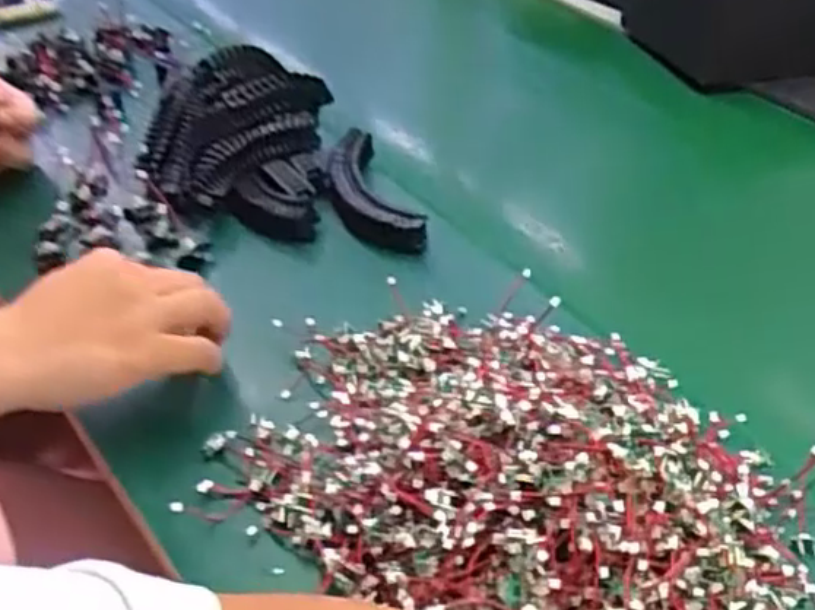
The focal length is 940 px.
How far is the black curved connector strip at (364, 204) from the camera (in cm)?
69.8
